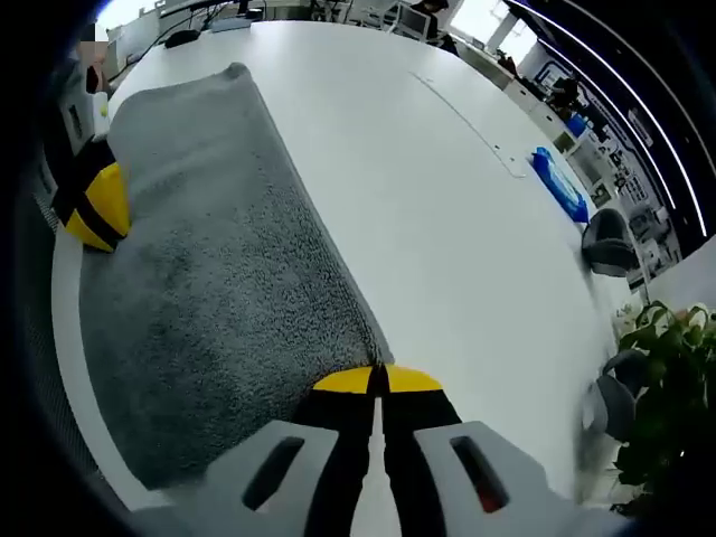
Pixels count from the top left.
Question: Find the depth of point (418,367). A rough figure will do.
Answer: It's roughly 0.13 metres from the lens.

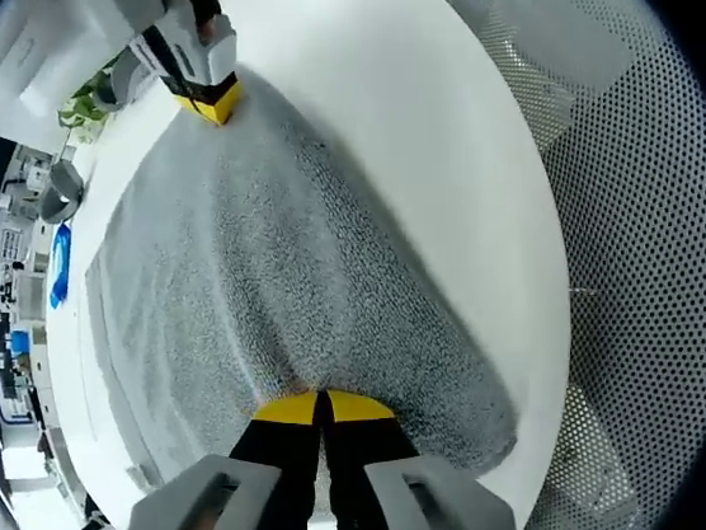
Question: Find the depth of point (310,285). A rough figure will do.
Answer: It's roughly 0.12 metres from the lens.

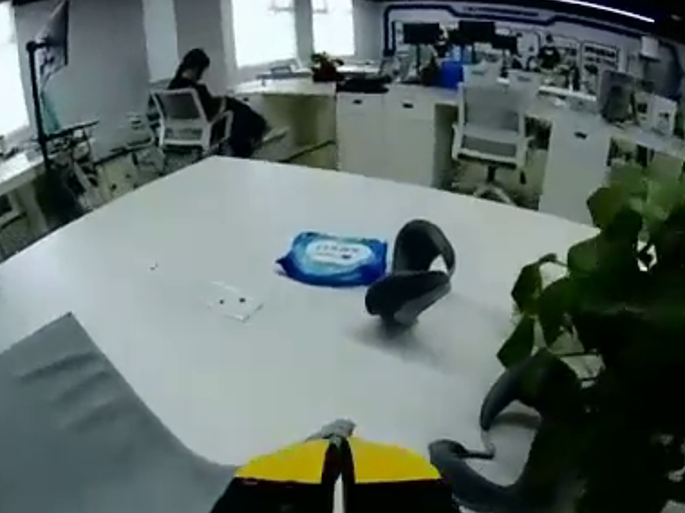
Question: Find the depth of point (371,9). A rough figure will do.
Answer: It's roughly 6.46 metres from the lens.

